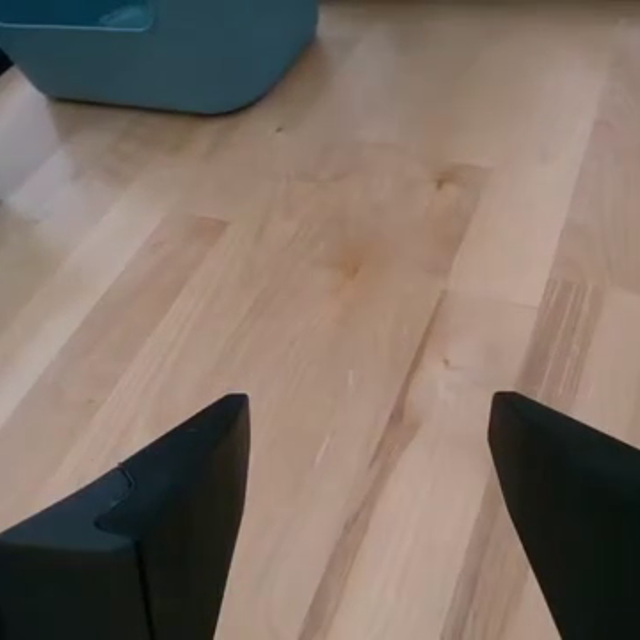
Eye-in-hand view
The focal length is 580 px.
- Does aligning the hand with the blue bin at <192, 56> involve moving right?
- No.
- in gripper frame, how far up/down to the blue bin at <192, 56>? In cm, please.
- Up by 9.5 cm.
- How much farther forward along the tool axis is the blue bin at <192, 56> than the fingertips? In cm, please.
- Approximately 33.3 cm.
